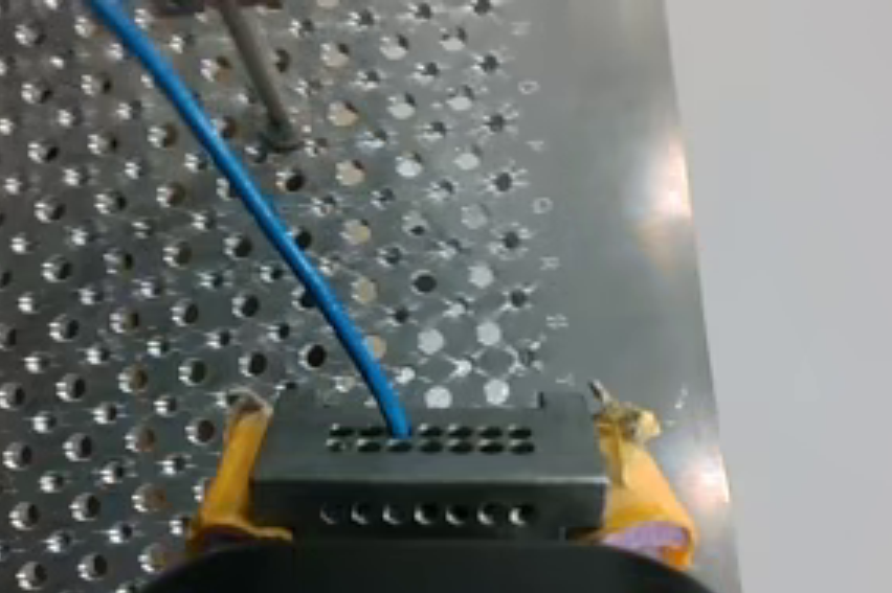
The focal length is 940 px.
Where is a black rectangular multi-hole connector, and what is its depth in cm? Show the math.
Position in the image: (491, 475)
Opposite edges: (255, 465), (601, 465)
Span in pixels = 601 − 255 = 346 px
Physical span ≈ 4.1 cm
Distance = focal length × physical span / span in pixels = 940 × 4.1 / 346 = 11.1 cm
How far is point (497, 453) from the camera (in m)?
0.11
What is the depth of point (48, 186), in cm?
32.8
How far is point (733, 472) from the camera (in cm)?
33.3
